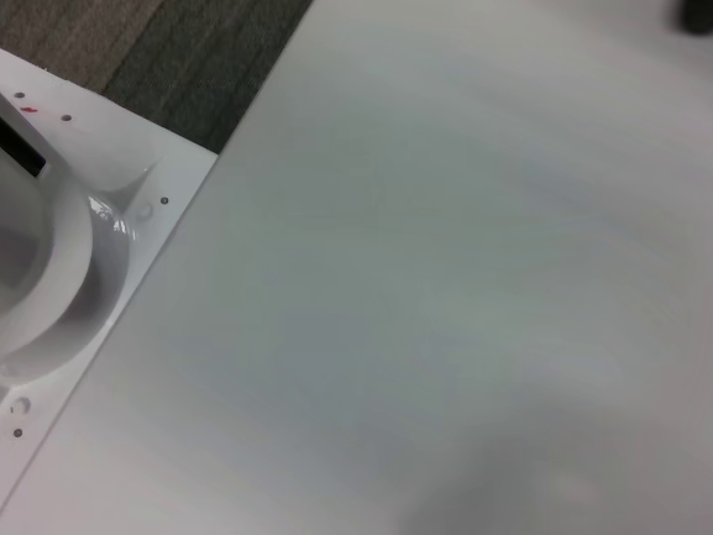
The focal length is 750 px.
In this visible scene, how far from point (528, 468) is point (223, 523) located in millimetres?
83

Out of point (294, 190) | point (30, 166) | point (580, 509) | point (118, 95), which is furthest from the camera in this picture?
point (118, 95)

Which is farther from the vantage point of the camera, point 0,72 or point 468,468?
point 0,72

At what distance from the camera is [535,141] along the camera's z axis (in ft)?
0.744

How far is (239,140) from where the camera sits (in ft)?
0.753

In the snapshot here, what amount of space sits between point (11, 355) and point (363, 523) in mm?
526

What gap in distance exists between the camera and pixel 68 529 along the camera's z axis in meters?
0.201

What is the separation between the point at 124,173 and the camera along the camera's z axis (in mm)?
756

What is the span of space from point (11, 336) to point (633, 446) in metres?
0.554

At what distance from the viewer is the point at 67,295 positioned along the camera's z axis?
0.638 m

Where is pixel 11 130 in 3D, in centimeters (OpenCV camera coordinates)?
(-24.1, -9.6, 53.4)

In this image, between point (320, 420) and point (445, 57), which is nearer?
point (320, 420)

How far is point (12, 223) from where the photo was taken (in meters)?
0.572

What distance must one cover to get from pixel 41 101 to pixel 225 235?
64.5 cm

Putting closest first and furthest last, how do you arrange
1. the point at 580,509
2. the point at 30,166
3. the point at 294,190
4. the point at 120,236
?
1. the point at 580,509
2. the point at 294,190
3. the point at 30,166
4. the point at 120,236

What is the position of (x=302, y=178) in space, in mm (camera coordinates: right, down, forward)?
(-16, -27, 226)

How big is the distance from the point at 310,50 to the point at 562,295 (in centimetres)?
10.9

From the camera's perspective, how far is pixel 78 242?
62.4 cm

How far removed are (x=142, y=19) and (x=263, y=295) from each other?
3.365 ft

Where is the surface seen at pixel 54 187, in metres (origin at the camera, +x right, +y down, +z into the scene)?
(-0.236, -0.063, 0.597)

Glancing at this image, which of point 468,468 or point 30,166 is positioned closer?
point 468,468

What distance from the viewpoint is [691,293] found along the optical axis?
0.213m

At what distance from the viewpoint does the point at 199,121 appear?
3.555ft
